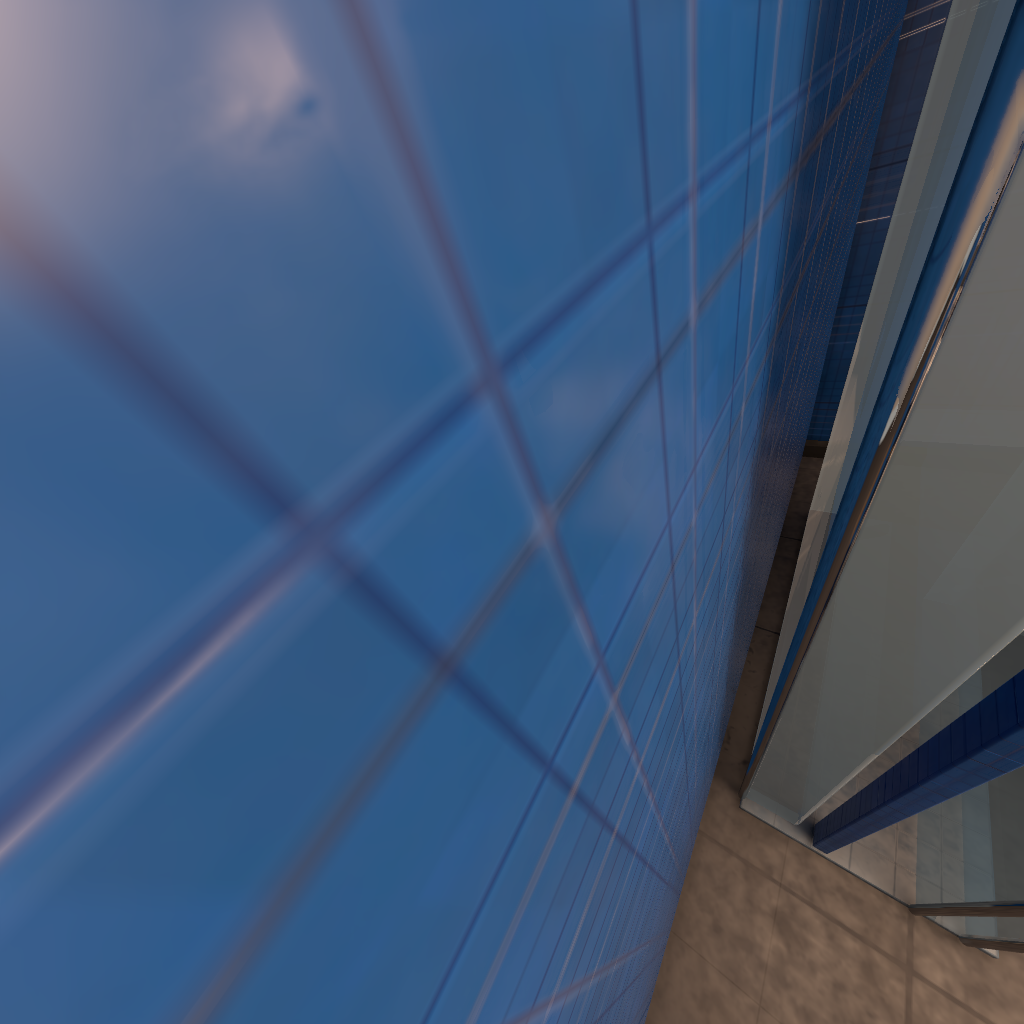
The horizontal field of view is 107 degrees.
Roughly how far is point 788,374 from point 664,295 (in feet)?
1.947

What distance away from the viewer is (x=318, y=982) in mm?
73

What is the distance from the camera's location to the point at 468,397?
0.240 ft

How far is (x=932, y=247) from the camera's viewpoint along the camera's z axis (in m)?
0.247

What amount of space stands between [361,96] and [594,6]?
72 mm

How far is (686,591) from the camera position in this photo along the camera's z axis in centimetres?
28.6

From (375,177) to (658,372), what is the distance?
4.94 inches

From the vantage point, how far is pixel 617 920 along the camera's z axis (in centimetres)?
34.2

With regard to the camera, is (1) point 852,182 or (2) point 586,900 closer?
(2) point 586,900

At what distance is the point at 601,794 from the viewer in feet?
0.690

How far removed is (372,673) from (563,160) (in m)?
0.113

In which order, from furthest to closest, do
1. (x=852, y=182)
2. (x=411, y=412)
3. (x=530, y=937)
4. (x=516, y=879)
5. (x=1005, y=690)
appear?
(x=852, y=182) > (x=1005, y=690) > (x=530, y=937) > (x=516, y=879) > (x=411, y=412)

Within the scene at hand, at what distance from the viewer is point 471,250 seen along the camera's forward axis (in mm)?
67

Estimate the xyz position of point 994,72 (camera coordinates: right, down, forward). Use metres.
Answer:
(0.253, -0.231, 0.195)

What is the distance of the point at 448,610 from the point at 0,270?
7.1cm

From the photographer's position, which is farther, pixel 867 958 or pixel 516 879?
pixel 867 958

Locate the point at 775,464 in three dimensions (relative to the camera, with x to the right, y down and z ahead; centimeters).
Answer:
(52.6, -9.5, 74.4)

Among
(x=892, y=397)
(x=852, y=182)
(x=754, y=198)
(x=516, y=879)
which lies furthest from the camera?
(x=852, y=182)

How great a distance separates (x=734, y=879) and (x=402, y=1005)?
5.882 feet

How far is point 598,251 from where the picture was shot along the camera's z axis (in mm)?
99

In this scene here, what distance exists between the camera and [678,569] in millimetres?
249

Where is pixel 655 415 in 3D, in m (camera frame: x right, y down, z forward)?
(0.060, -0.041, 0.157)

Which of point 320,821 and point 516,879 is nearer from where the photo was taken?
point 320,821
